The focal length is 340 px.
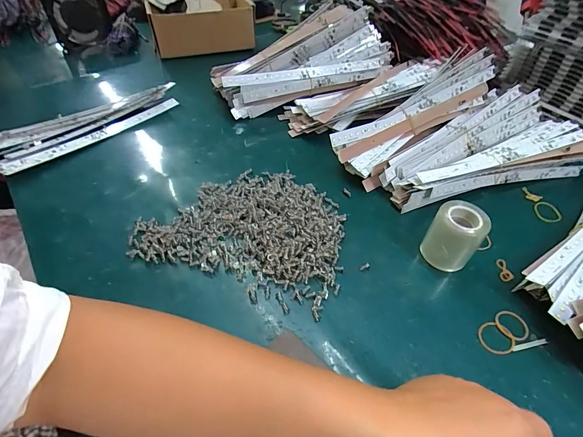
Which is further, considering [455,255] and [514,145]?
[514,145]

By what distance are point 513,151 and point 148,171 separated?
0.517m

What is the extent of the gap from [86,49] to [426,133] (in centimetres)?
81.6

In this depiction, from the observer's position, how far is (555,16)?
1.706 ft

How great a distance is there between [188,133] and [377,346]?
43.0cm

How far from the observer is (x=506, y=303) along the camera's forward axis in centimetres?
36.6

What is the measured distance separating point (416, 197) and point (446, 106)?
7.19 inches

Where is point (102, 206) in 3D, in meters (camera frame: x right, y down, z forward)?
(-0.243, -0.015, 0.438)

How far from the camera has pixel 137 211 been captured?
0.434 metres

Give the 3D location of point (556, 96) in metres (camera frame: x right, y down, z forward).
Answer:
(0.442, -0.203, 0.566)

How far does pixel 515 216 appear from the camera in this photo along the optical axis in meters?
0.467

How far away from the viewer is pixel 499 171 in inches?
18.51

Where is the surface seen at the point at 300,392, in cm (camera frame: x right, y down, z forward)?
(0.6, 10.3, 20.2)

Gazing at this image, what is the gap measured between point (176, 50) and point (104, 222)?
0.484m

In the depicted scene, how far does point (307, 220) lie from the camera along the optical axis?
0.417m

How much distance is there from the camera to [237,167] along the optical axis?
0.500 m

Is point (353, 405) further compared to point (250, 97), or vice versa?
point (250, 97)

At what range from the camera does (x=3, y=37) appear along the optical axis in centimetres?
80.9

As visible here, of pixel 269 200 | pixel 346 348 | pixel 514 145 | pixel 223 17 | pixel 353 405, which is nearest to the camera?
pixel 353 405

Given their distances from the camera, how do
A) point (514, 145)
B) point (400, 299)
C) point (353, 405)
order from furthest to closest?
point (514, 145), point (400, 299), point (353, 405)

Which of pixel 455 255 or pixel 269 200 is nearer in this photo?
pixel 455 255

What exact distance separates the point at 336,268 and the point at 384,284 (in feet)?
0.183

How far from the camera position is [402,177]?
1.529 feet
